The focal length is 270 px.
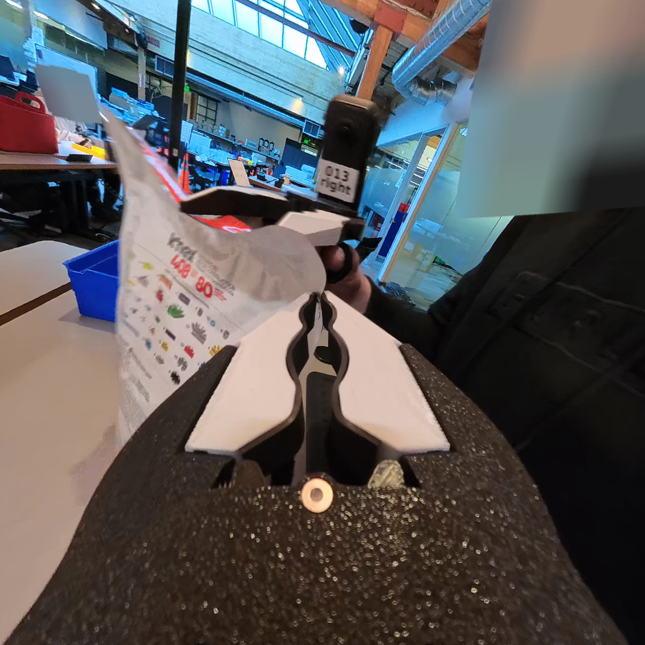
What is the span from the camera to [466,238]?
110.78 inches

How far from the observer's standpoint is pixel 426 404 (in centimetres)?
7.4

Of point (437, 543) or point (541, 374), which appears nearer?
point (437, 543)

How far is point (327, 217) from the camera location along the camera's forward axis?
0.185 m

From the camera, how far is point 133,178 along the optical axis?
6.39 inches

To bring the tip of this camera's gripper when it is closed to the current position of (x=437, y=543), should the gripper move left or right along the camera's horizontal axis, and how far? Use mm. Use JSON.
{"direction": "right", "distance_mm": 19}

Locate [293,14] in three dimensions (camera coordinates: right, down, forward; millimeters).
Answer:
(-507, -5379, 4723)

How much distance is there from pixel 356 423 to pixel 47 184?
3.711 metres

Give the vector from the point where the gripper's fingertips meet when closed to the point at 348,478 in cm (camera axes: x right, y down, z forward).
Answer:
(3.6, 23.1, 22.1)

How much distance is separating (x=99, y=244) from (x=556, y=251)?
138.32 inches

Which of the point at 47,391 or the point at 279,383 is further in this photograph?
the point at 47,391

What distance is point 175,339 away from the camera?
164 mm

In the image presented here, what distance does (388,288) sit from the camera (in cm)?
439.9

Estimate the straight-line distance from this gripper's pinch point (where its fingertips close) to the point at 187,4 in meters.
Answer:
1.626

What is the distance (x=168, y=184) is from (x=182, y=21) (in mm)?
1533

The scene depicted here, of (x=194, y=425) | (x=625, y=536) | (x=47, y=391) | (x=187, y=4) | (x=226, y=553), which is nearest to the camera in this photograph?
(x=226, y=553)

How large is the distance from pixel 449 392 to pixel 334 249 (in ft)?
0.557

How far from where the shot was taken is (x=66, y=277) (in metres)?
0.571

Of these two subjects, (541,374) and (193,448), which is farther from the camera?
(541,374)

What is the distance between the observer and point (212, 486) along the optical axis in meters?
0.056

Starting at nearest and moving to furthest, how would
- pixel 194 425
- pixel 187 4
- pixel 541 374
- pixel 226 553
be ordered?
pixel 226 553
pixel 194 425
pixel 541 374
pixel 187 4

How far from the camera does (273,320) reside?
108 millimetres

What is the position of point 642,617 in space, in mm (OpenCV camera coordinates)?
(186, 171, 157)

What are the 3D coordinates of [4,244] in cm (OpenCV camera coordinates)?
(-249.6, -61.3, 212.4)

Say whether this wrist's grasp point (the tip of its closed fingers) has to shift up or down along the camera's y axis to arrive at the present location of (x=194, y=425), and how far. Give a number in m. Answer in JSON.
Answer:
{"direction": "down", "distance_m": 0.041}

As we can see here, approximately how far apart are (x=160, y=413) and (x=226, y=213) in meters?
0.141
